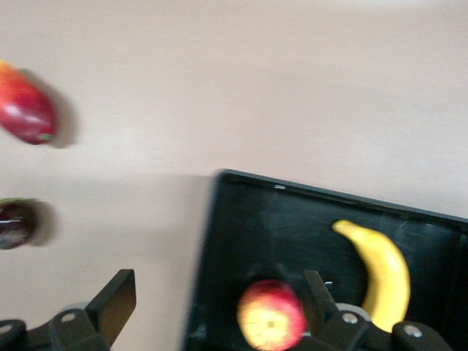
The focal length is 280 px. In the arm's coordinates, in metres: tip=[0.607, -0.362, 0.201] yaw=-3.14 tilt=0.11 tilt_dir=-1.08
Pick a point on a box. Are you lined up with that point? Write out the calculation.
Box: pixel (278, 219)
Going straight down, the gripper lands at: (237, 228)
Gap right in the image ≈ 0.053 m
Gap up in the image ≈ 0.011 m
Image right, in the arm's axes = (cos(yaw), sin(yaw)) = (cos(-3.14), sin(-3.14)) = (-1.000, -0.002)
Image up, in the arm's axes = (-sin(yaw), cos(yaw)) = (0.002, -1.000)
Move = gap right × image right + gap up × image up = 0.053 × (-1.000, -0.002) + 0.011 × (0.002, -1.000) = (-0.053, -0.011) m
Goal = tip + move = (0.607, -0.362) + (-0.053, -0.011) = (0.554, -0.373) m
Length of the move = √((-0.053)² + (-0.011)²) = 0.054 m
Lined up (within 0.02 m)? 0.054 ≥ 0.02, so no
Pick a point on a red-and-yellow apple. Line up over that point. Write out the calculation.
Red-and-yellow apple: pixel (270, 316)
Going straight down, the gripper lands at: (237, 228)
Gap right in the image ≈ 0.039 m
Gap up in the image ≈ -0.084 m
Image right, in the arm's axes = (cos(yaw), sin(yaw)) = (cos(-3.14), sin(-3.14)) = (-1.000, -0.002)
Image up, in the arm's axes = (-sin(yaw), cos(yaw)) = (0.002, -1.000)
Move = gap right × image right + gap up × image up = 0.039 × (-1.000, -0.002) + (-0.084) × (0.002, -1.000) = (-0.039, 0.084) m
Goal = tip + move = (0.607, -0.362) + (-0.039, 0.084) = (0.568, -0.278) m
Length of the move = √((-0.039)² + 0.084²) = 0.093 m
Lined up before the move (within 0.02 m)? 0.093 ≥ 0.02, so no
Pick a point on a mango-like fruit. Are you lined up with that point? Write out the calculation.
Mango-like fruit: pixel (25, 109)
Going straight down, the gripper lands at: (237, 228)
Gap right in the image ≈ -0.243 m
Gap up in the image ≈ 0.148 m
Image right, in the arm's axes = (cos(yaw), sin(yaw)) = (cos(-3.14), sin(-3.14)) = (-1.000, -0.002)
Image up, in the arm's axes = (-sin(yaw), cos(yaw)) = (0.002, -1.000)
Move = gap right × image right + gap up × image up = -0.243 × (-1.000, -0.002) + 0.148 × (0.002, -1.000) = (0.243, -0.148) m
Goal = tip + move = (0.607, -0.362) + (0.243, -0.148) = (0.850, -0.510) m
Length of the move = √(0.243² + (-0.148)²) = 0.285 m
Lined up (within 0.02 m)? 0.285 ≥ 0.02, so no
